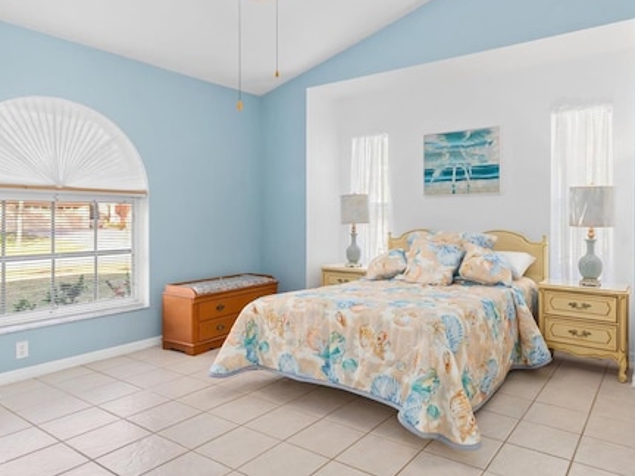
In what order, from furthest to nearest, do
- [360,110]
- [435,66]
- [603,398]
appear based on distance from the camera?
[360,110] > [435,66] > [603,398]

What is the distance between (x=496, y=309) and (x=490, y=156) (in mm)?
1814

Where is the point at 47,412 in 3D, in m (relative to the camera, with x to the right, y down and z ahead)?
(-1.64, 1.07, 3.07)

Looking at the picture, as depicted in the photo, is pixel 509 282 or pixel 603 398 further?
pixel 509 282

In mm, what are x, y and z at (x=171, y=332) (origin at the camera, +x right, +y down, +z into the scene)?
(-1319, 864, 4422)

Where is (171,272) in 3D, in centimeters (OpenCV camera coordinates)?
(-138, 33, 462)

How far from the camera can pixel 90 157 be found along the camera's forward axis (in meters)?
4.06

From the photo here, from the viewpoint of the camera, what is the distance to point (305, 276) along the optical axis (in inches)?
199

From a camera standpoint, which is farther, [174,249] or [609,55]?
[174,249]

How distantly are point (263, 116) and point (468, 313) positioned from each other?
11.8 ft

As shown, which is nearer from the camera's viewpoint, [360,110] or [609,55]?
[609,55]

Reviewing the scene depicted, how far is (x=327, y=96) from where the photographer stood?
512cm

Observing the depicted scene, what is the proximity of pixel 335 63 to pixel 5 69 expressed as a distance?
275 cm

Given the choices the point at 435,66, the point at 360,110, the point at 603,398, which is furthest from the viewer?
the point at 360,110

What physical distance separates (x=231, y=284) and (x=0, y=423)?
82.3 inches

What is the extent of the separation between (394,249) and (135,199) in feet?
8.20

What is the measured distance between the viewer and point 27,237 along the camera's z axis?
3.83m

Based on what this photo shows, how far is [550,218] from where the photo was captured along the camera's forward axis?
3.90m

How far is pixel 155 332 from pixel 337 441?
8.53 feet

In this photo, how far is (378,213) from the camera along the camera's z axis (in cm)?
501

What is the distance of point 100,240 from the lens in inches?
169

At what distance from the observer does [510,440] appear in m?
2.39

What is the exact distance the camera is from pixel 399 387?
2.53 metres
